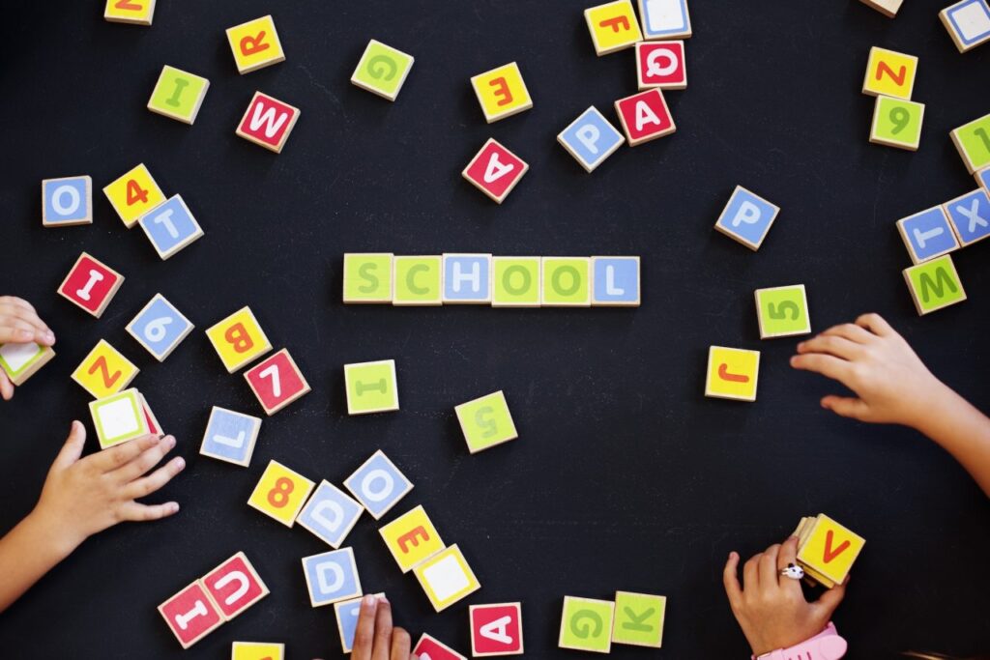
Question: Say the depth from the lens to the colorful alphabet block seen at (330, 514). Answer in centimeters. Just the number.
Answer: 110.7

